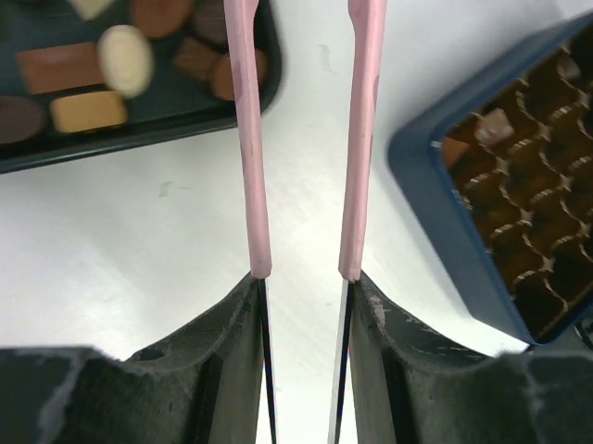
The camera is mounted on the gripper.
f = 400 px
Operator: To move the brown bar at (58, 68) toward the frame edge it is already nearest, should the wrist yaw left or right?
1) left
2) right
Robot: 2
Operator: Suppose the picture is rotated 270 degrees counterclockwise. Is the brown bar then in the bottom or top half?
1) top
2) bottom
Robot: 1
